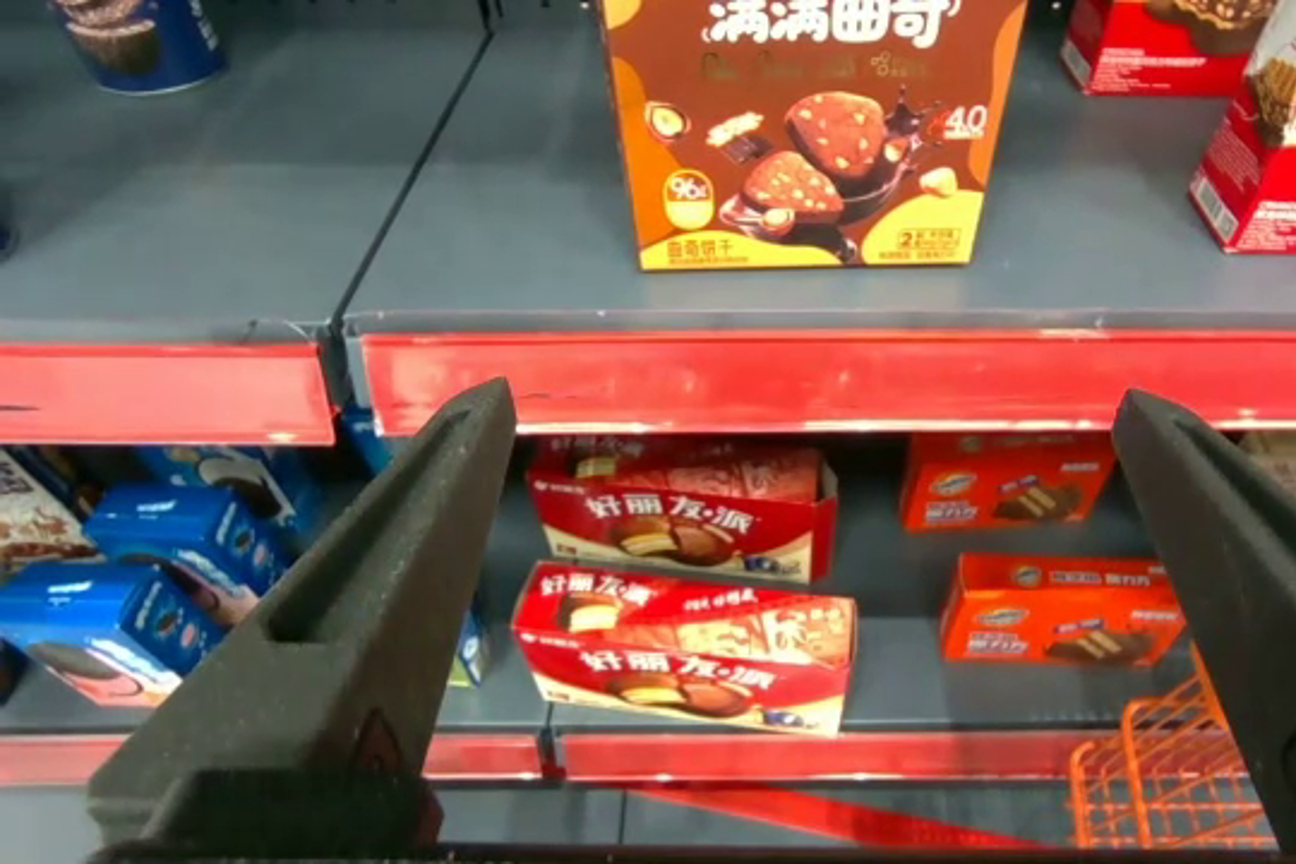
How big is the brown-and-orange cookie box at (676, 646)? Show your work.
Real size: about 22.1 cm
Edge pixels: (512, 625), (849, 669)
Size in pixels = sqrt((849 - 512)^2 + (669 - 625)^2) = 340 px
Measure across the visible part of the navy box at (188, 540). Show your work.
Real size: about 6.7 cm
Edge pixels: (169, 574), (220, 487)
Size in pixels = sqrt((220 - 169)^2 + (574 - 487)^2) = 101 px
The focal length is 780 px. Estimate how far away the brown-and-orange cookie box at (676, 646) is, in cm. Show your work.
Distance = focal length * real size / size in pixels = 780 * 22.1 / 340 = 50.7 cm
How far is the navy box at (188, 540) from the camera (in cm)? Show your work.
Distance = focal length * real size / size in pixels = 780 * 6.7 / 101 = 51.7 cm
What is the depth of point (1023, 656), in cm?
60.8
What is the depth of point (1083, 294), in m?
0.298
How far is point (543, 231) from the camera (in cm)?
32.3
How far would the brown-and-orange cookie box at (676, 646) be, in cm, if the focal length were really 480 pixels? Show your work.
Distance = focal length * real size / size in pixels = 480 * 22.1 / 340 = 31.2 cm
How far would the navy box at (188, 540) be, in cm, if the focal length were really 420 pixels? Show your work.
Distance = focal length * real size / size in pixels = 420 * 6.7 / 101 = 27.9 cm
